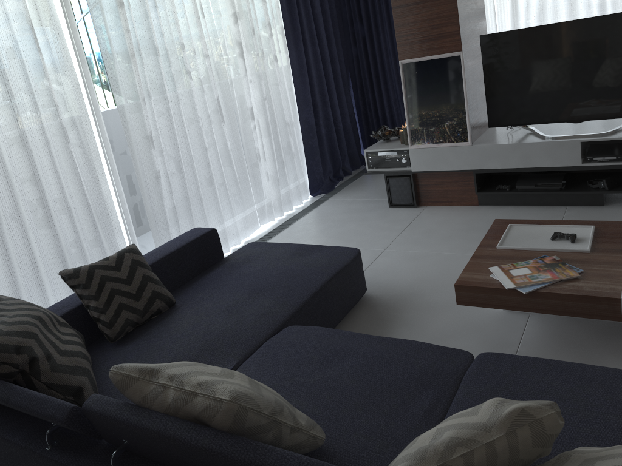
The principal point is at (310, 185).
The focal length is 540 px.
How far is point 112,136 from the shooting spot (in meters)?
3.60

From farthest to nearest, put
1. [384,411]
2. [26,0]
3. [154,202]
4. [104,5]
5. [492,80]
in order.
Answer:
[492,80], [154,202], [104,5], [26,0], [384,411]

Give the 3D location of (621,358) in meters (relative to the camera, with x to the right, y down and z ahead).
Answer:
(1.27, 0.71, 2.20)

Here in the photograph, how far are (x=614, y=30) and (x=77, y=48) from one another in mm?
3445

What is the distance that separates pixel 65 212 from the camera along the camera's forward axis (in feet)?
10.2

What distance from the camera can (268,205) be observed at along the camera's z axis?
471cm

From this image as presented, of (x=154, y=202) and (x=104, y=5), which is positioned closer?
(x=104, y=5)

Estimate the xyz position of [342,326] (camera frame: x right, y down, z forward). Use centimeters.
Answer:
(17, 75, 284)

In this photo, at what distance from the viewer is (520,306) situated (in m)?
2.22

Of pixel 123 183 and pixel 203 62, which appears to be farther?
pixel 203 62

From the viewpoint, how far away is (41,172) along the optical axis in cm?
304

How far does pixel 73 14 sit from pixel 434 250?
2.72 metres

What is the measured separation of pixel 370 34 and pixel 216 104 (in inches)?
92.5

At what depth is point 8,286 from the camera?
9.28 ft

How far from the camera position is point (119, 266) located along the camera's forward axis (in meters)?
2.58

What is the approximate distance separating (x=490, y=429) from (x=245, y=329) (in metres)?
1.38

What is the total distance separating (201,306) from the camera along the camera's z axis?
2.60 meters

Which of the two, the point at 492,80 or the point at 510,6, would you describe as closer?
the point at 492,80

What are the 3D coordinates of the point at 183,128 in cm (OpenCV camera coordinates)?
(-91, -40, 385)

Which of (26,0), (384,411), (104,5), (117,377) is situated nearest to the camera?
(117,377)

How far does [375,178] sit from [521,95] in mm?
1927

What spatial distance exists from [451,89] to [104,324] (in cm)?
290

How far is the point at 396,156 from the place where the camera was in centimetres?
446
